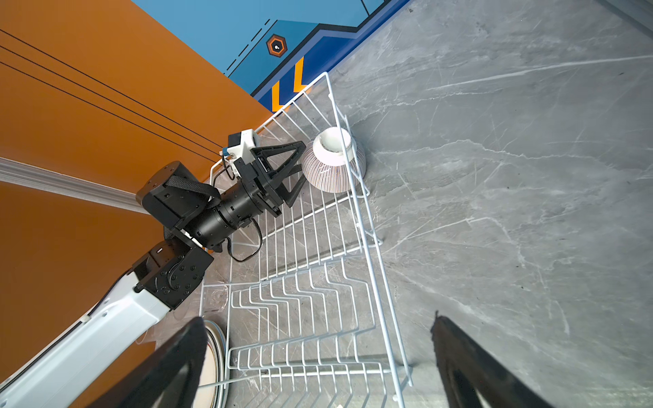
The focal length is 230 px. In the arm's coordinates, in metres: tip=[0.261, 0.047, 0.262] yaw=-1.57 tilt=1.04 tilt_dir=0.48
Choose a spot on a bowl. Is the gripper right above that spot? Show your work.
Bowl: pixel (333, 166)
Where the gripper would land: (443, 310)
Error right in the image ≈ -0.105 m
Error up in the image ≈ 0.195 m
Image right, in the arm's axes = (cos(yaw), sin(yaw)) = (cos(-1.57), sin(-1.57)) = (0.001, -1.000)
Image up, in the arm's axes = (-sin(yaw), cos(yaw)) = (1.000, 0.001)
Move = error right × image right + error up × image up = -0.105 × (0.001, -1.000) + 0.195 × (1.000, 0.001) = (0.195, 0.105) m
Goal = tip + move = (0.261, 0.047) + (0.195, 0.105) = (0.456, 0.152) m
Length of the move = √(0.195² + 0.105²) = 0.221 m
Lined up (within 0.02 m)? 0.221 ≥ 0.02, so no
